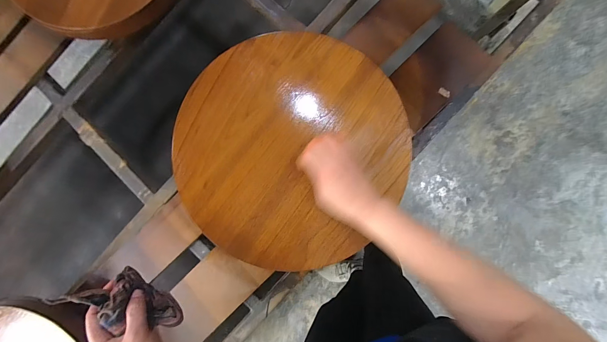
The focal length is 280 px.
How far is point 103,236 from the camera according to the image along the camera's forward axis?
3.086 ft

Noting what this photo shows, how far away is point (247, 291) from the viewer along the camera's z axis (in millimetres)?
569

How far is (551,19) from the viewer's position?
118.1cm

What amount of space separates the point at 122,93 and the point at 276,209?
0.766 m

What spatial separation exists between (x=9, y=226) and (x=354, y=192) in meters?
1.308

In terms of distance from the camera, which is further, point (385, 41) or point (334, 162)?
point (385, 41)

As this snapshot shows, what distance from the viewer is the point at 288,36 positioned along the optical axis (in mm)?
486

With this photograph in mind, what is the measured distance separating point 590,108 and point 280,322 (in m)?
1.647

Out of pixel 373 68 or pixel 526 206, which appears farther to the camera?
pixel 526 206

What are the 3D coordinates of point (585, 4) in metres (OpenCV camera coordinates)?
(1.208, -0.711, 1.191)

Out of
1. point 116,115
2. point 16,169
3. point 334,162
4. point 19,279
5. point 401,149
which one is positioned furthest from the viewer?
point 19,279

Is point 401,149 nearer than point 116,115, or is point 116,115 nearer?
point 401,149

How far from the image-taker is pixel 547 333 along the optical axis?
0.274 metres

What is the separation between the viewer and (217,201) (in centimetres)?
48.9

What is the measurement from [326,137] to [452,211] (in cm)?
104.9

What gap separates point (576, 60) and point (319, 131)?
1.409 meters

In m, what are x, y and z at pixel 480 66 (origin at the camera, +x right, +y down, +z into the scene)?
(0.355, -0.208, 0.555)

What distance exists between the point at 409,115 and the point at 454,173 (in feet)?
2.741

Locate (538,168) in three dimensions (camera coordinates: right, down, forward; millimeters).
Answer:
(1030, -11, 1215)

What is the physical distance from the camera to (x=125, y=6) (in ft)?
1.723

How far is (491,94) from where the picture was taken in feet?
3.987

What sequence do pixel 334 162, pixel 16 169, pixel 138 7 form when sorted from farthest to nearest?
pixel 16 169 > pixel 138 7 > pixel 334 162

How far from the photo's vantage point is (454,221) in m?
1.234
